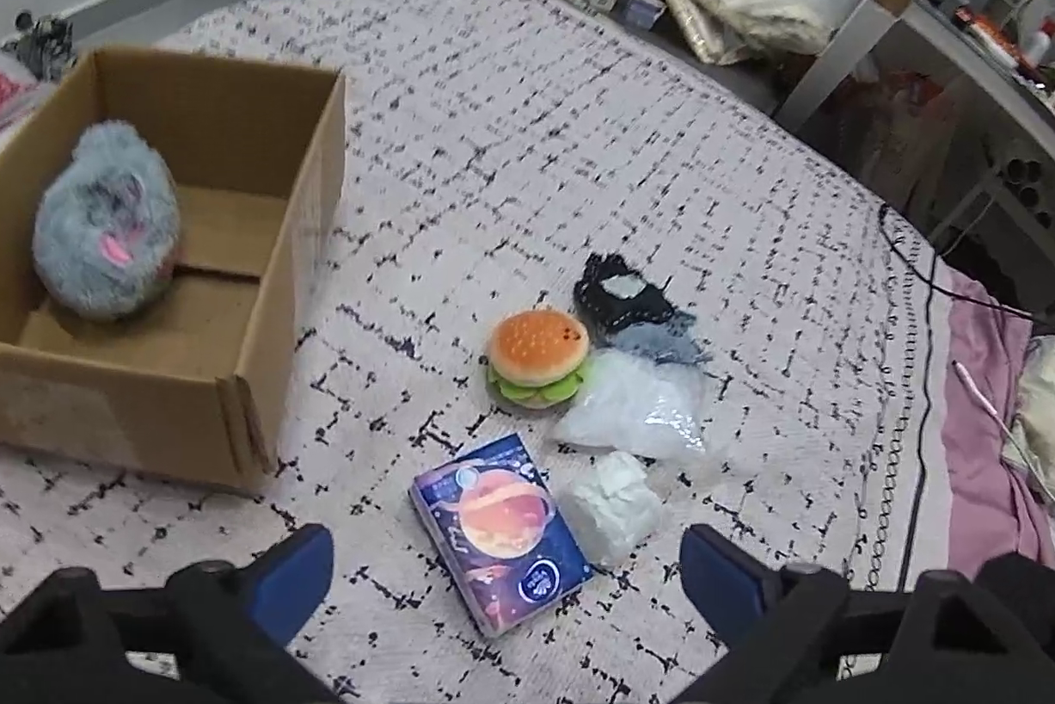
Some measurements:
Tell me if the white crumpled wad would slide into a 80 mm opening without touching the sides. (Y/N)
Y
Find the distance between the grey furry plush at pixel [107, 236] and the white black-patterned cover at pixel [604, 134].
393 mm
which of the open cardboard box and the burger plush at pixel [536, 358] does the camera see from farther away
the burger plush
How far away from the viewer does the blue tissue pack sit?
257 mm
